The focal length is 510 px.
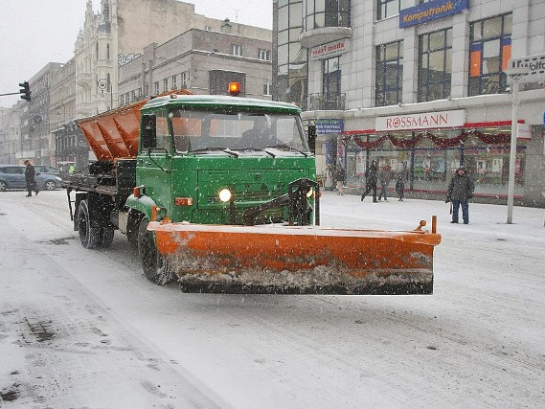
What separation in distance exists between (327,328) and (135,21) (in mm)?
62607

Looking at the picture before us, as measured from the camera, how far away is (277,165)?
21.2 feet

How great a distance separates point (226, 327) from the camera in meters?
5.06

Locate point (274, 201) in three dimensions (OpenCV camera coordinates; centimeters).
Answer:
(2, -3, 616)

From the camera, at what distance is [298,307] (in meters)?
5.79

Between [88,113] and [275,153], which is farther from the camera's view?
[88,113]

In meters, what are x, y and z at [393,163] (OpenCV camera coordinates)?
(6.40, -2.19, 27.02)

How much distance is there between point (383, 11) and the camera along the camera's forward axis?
27.9 m

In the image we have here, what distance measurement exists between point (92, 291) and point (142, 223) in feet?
3.75

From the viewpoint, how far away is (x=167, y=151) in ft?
21.0

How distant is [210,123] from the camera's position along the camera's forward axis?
21.3 ft

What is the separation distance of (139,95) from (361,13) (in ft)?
110

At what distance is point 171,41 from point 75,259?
44.8 metres

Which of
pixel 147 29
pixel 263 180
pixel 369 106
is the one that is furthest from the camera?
pixel 147 29

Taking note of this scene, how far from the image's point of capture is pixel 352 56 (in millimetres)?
29630

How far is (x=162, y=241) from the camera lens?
16.8ft

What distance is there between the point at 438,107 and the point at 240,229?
69.0 ft

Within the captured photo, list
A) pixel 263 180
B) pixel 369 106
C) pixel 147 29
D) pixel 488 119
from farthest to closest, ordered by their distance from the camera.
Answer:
pixel 147 29 > pixel 369 106 > pixel 488 119 > pixel 263 180

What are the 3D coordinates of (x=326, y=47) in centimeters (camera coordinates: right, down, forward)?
(329, -964, 3116)

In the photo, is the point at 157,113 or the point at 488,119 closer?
the point at 157,113

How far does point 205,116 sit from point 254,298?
94.4 inches

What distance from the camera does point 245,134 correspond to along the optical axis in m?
6.62

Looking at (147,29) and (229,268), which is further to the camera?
(147,29)
